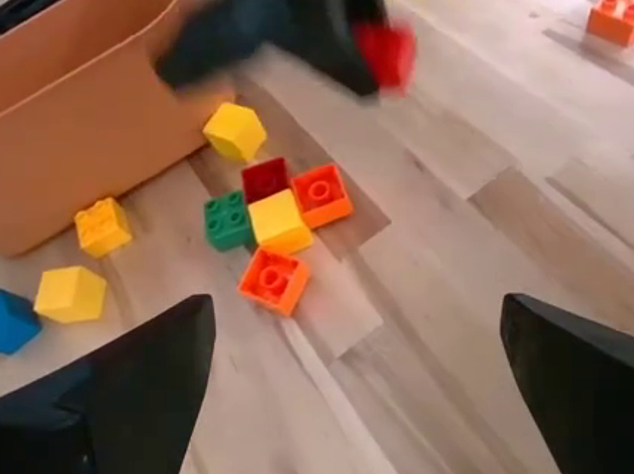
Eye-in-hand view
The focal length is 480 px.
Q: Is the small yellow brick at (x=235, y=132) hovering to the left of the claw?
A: yes
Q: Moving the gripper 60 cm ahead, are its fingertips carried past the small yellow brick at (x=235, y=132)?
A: yes
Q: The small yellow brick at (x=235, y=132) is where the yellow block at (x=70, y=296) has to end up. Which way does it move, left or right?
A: right
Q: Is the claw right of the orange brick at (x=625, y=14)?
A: no
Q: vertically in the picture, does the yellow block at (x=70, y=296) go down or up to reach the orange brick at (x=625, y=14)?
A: up
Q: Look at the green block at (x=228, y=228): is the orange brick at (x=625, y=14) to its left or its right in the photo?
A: right
